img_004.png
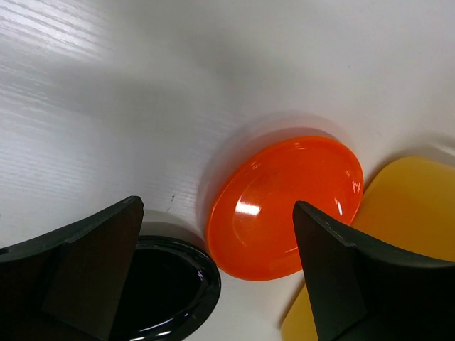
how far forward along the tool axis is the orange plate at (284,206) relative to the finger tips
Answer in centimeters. The orange plate at (284,206) is 5.6 cm ahead.
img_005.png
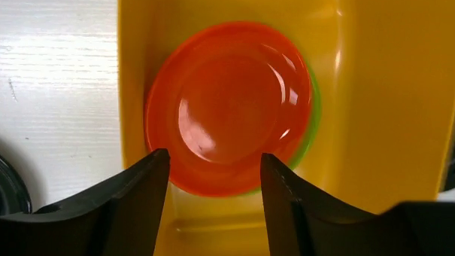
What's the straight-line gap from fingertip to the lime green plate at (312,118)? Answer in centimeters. Estimated at 17.2 cm.
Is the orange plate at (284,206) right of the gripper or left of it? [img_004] For the orange plate at (284,206), it's right.
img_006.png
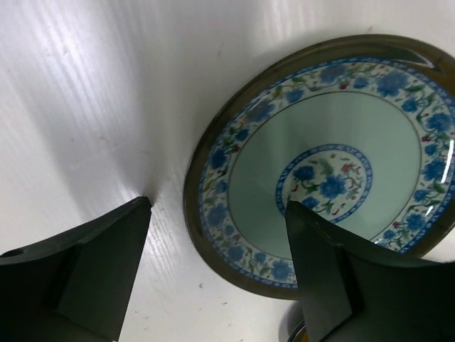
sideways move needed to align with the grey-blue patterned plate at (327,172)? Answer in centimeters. From here, 5.8 cm right.
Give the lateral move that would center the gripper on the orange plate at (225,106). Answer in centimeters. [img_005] Looks like 0.5 cm right.
